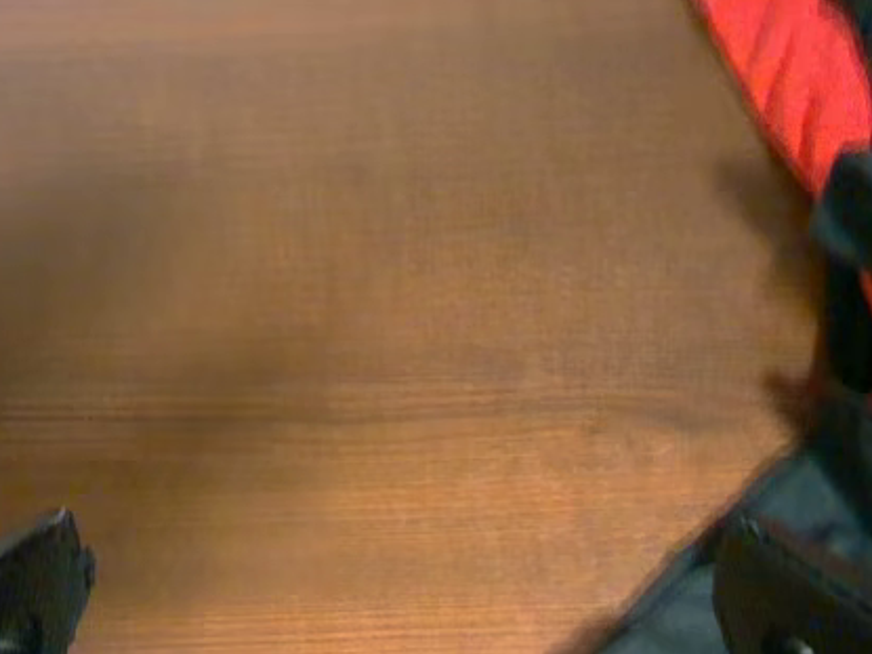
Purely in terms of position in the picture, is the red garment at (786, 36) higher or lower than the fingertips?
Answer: Higher
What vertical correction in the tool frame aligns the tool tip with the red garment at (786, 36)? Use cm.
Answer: 5 centimetres up
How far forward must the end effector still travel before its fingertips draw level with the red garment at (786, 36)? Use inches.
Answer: Approximately 14 inches
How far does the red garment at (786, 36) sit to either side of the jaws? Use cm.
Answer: 22 centimetres to the right
